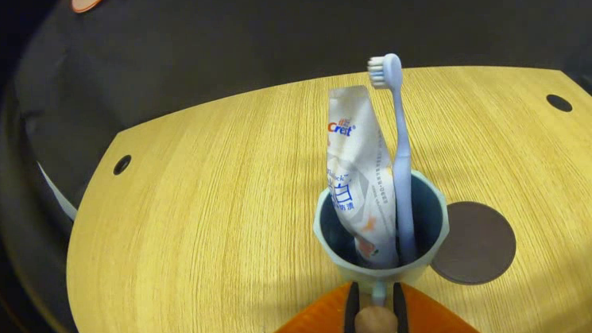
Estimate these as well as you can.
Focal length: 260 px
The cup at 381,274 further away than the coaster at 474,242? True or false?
False
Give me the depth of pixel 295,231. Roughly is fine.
~10 inches
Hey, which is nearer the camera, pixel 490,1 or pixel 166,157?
Pixel 490,1
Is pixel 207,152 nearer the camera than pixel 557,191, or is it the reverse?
Pixel 557,191
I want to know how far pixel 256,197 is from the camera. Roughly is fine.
~12 inches
